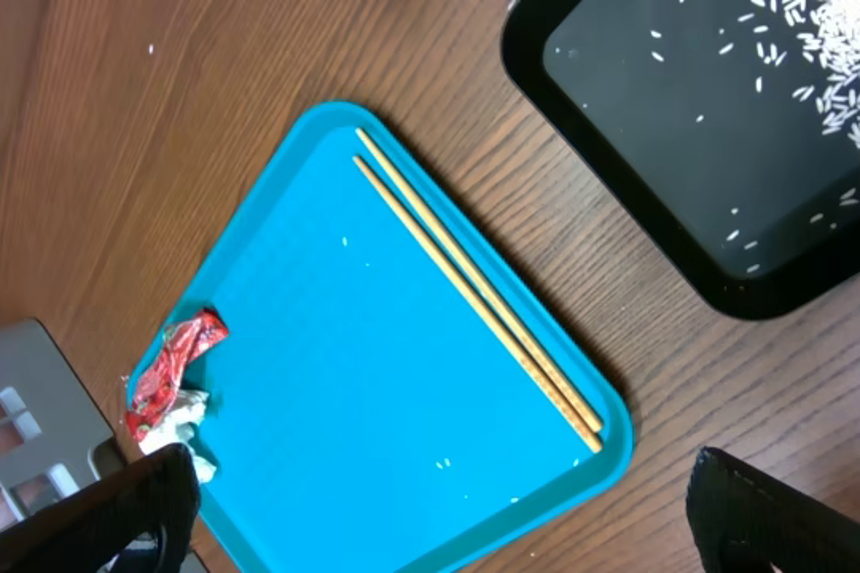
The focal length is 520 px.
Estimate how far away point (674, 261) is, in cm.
26.4
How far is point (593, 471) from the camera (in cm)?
32.1
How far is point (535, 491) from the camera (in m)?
0.347
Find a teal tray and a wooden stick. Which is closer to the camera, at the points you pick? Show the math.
Teal tray: at (400, 454), depth: about 39.1 cm
Wooden stick: at (438, 231), depth: about 32.7 cm
Depths: 32.7 < 39.1
Answer: wooden stick
